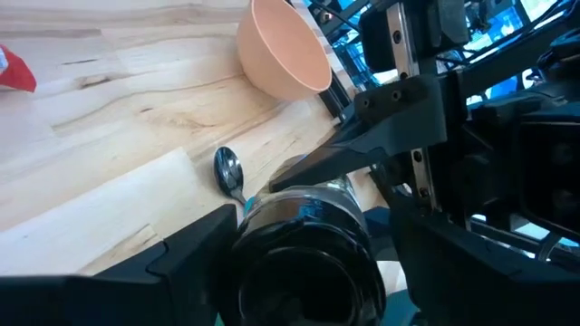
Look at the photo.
**Sideways, where's the black lid at (304,271) compared to the fingertips?**
I'd say 0.7 cm left.

**What's the range from the camera to the black lid at (304,271)?**
Depth: 7.6 cm.

